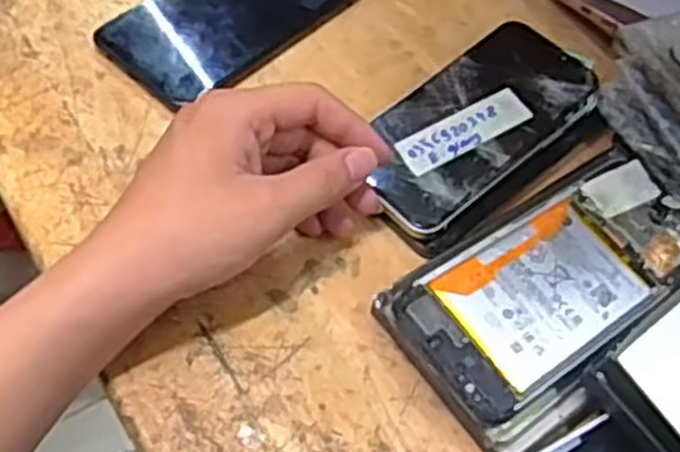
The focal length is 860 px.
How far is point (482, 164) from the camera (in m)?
0.46
